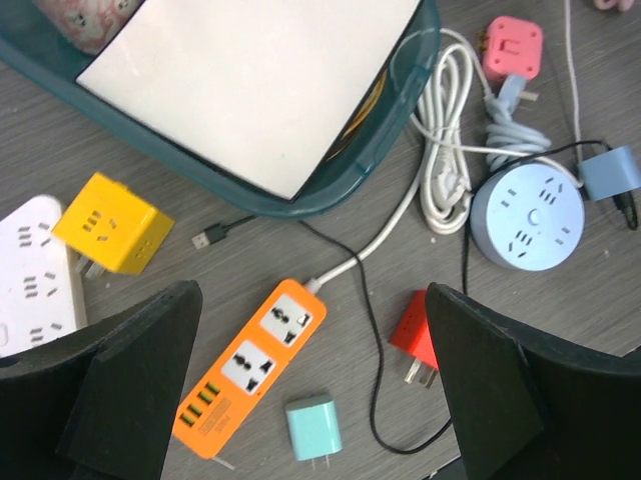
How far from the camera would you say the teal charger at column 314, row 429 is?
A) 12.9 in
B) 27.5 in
A
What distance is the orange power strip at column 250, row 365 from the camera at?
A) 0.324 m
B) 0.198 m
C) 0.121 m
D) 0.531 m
A
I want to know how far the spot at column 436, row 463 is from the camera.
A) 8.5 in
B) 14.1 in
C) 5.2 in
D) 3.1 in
B
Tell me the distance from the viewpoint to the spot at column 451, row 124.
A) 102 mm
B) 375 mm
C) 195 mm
B
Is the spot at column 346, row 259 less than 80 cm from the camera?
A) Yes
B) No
A
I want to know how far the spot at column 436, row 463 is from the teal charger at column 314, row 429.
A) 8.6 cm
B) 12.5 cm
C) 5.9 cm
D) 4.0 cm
B
